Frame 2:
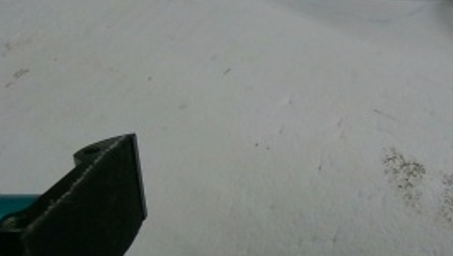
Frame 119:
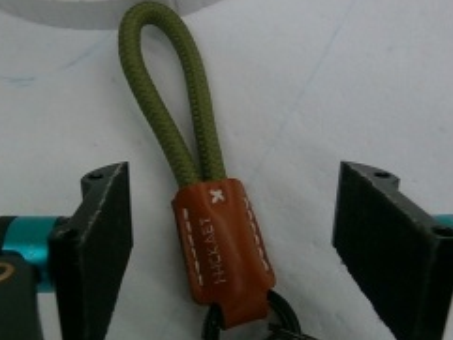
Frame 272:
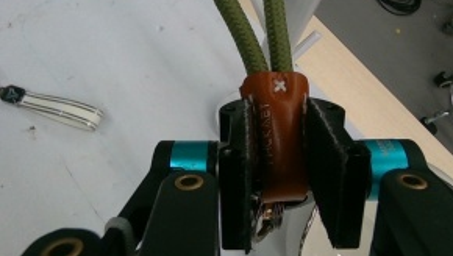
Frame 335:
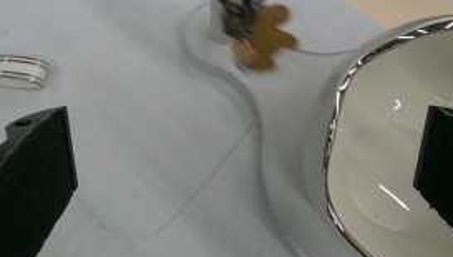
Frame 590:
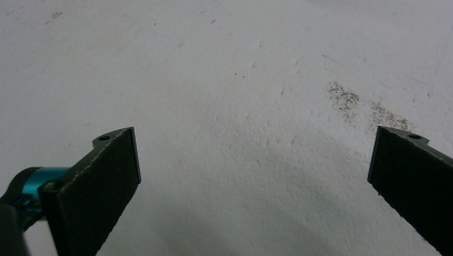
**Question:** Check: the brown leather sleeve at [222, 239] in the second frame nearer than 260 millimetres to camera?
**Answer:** Yes

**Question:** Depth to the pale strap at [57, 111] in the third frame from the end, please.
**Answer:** Roughly 293 millimetres

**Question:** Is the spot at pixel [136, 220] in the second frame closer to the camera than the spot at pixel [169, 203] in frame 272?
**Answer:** No

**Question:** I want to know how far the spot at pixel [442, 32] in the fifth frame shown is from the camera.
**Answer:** Roughly 170 millimetres

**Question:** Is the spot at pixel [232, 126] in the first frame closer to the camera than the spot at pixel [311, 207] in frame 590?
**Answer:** No

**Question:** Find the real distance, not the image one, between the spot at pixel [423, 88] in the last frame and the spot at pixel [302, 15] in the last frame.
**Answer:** Roughly 95 millimetres

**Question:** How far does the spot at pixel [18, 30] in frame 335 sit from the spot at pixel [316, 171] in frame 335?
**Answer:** Roughly 241 millimetres

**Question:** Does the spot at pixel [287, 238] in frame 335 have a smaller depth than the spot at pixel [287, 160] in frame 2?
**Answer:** No

